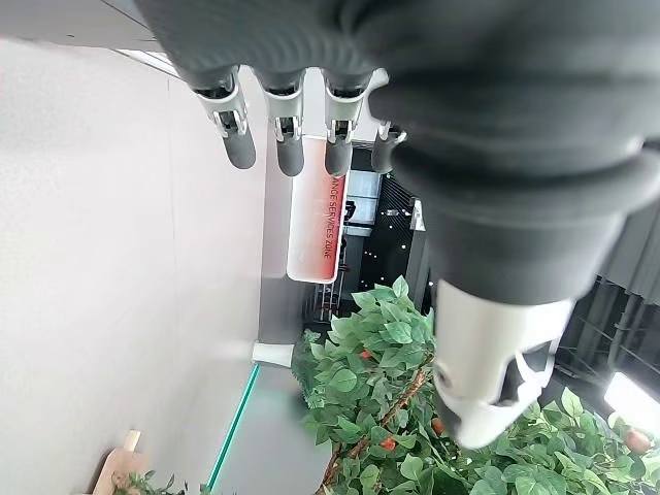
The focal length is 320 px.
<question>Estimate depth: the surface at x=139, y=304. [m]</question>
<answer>The depth is 0.941 meters.</answer>
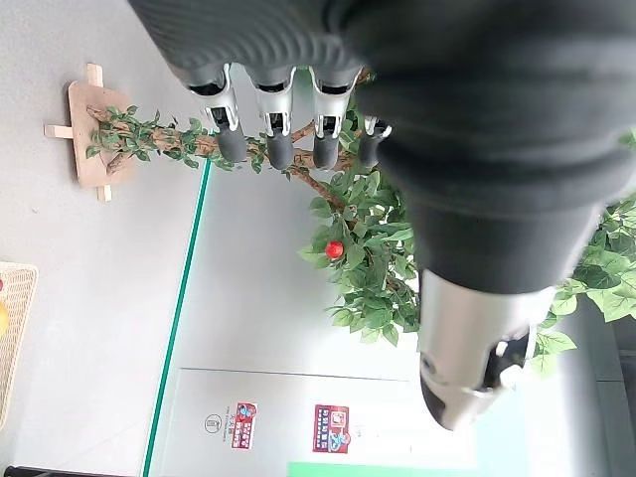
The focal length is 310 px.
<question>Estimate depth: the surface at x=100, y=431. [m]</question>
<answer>The depth is 0.821 meters.</answer>
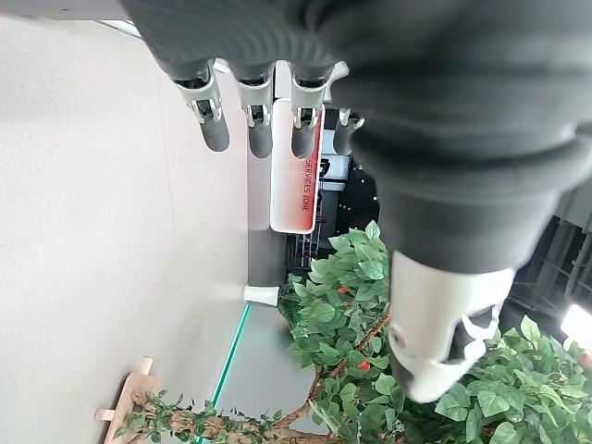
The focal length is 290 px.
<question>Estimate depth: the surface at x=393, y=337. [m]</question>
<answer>The depth is 0.093 meters.</answer>
